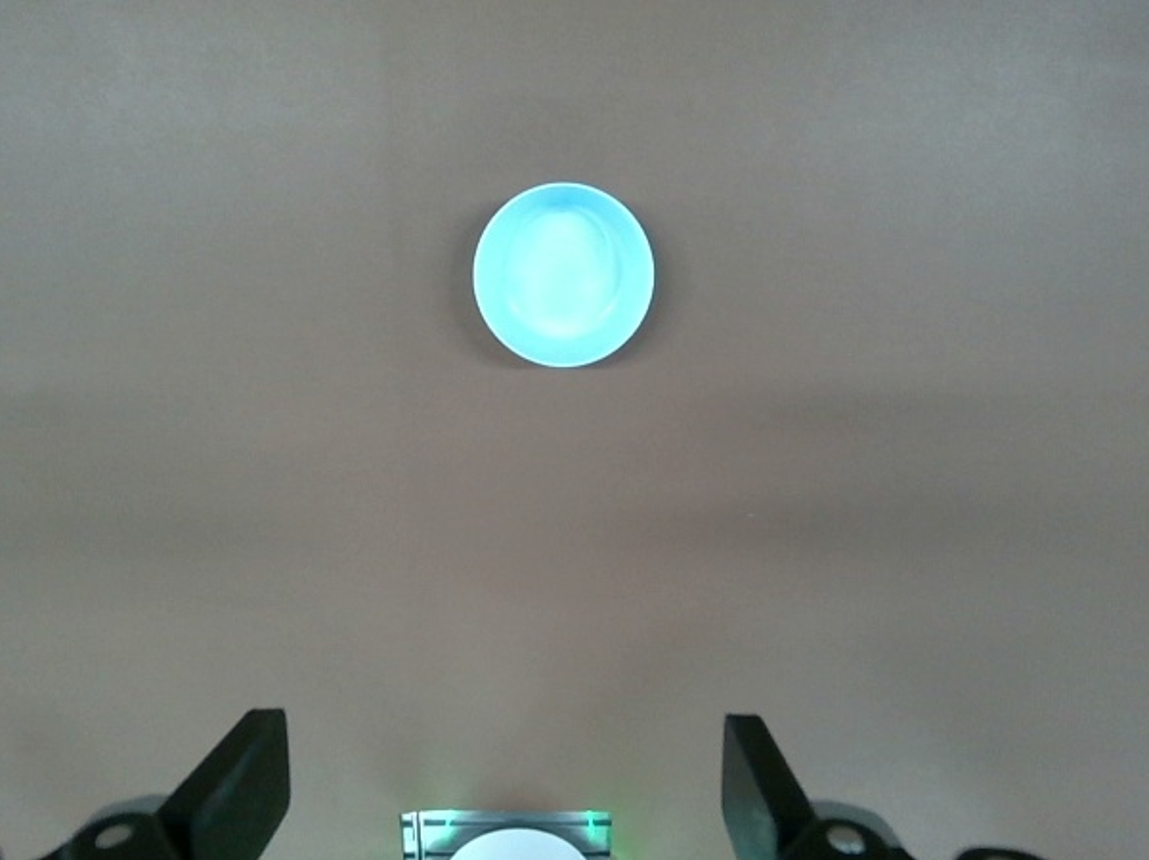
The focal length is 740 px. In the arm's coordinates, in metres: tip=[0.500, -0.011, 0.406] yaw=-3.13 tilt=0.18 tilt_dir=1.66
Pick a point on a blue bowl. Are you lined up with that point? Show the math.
Blue bowl: at (563, 272)
Going straight down, the gripper lands at: (532, 380)
Gap right in the image ≈ 0.024 m
Gap up in the image ≈ 0.079 m
Image right, in the arm's axes = (cos(yaw), sin(yaw)) = (cos(-3.13), sin(-3.13)) = (-1.000, -0.012)
Image up, in the arm's axes = (-sin(yaw), cos(yaw)) = (0.012, -1.000)
Move = gap right × image right + gap up × image up = 0.024 × (-1.000, -0.012) + 0.079 × (0.012, -1.000) = (-0.023, -0.079) m
New position = tip + move = (0.500, -0.011) + (-0.023, -0.079) = (0.477, -0.090) m
Length of the move = √((-0.023)² + (-0.079)²) = 0.082 m
Lined up (within 0.02 m)? 0.082 ≥ 0.02, so no
